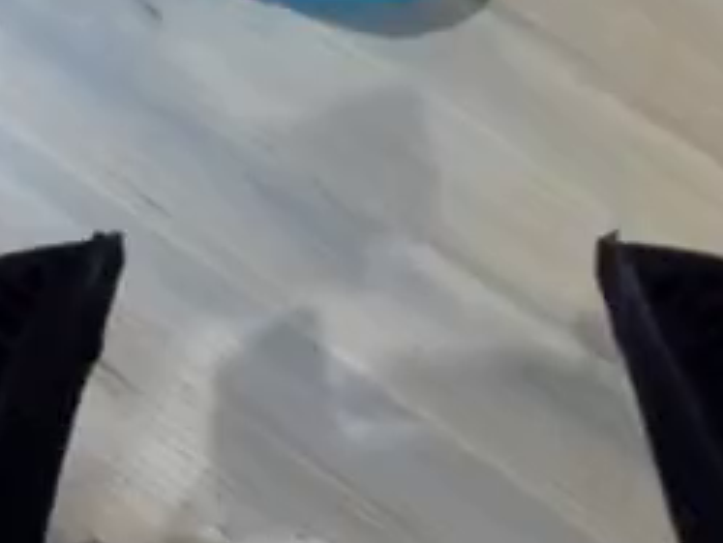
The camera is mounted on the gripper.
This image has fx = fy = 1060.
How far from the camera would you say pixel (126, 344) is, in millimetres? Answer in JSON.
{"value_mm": 417}
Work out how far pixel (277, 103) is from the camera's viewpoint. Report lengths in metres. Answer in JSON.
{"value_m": 0.416}
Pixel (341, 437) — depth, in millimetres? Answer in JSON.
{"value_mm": 415}
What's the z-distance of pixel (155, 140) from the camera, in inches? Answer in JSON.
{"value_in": 16.4}
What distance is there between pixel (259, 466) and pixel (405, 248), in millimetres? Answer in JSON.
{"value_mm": 100}
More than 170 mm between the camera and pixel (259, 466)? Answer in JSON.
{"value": true}
